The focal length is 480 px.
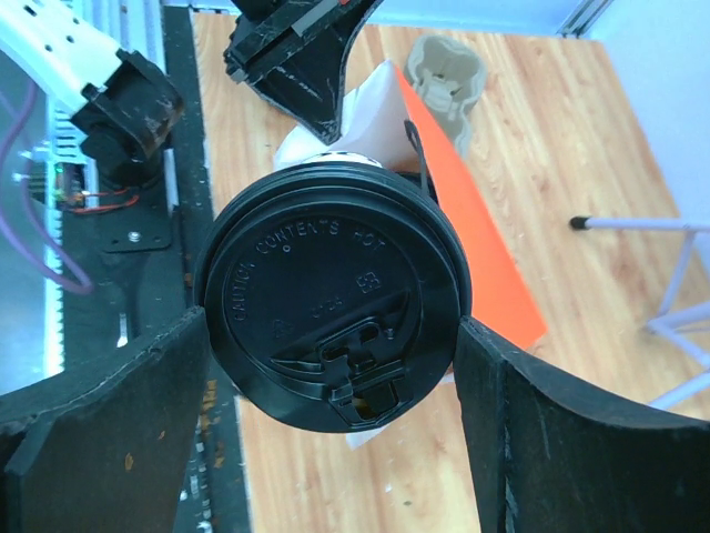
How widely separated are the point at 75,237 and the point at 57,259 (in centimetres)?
2.9

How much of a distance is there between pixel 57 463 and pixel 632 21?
3.236ft

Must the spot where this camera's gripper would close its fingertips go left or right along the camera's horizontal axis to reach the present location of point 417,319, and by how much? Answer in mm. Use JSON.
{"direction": "right", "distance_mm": 26}

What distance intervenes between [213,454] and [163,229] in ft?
0.778

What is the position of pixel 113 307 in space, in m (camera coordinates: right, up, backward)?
(-0.240, -0.040, -0.470)

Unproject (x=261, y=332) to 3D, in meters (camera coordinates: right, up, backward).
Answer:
(-0.028, -0.020, -0.142)

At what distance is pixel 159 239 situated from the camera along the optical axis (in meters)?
0.503

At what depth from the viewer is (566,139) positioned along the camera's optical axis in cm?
73.8

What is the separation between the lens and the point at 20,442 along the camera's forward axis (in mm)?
63

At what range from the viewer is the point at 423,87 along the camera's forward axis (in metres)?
0.599

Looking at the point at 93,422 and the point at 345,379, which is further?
the point at 345,379

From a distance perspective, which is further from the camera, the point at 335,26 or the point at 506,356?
the point at 335,26

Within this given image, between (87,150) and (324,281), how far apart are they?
0.392m

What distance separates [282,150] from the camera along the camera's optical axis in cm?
35.6

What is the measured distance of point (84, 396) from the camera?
0.081 metres

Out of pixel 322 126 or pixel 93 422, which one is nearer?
pixel 93 422

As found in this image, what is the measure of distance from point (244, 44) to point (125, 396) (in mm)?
225

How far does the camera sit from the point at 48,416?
69 millimetres

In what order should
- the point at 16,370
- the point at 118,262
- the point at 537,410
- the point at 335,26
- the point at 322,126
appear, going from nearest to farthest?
the point at 537,410
the point at 335,26
the point at 322,126
the point at 16,370
the point at 118,262

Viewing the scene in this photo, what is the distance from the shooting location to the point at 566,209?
2.248 feet

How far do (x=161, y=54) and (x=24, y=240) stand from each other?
284 millimetres

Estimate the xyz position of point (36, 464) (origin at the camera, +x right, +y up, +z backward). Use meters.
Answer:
(-0.045, -0.028, -0.066)

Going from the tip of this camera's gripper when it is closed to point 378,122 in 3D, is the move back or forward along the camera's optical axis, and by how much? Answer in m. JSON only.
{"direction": "forward", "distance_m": 0.198}

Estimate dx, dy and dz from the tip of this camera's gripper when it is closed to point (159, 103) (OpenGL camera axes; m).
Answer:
(-0.167, 0.162, -0.271)

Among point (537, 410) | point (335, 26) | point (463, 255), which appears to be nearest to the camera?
point (537, 410)

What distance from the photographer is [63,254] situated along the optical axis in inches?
18.30

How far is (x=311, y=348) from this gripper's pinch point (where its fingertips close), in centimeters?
1.1
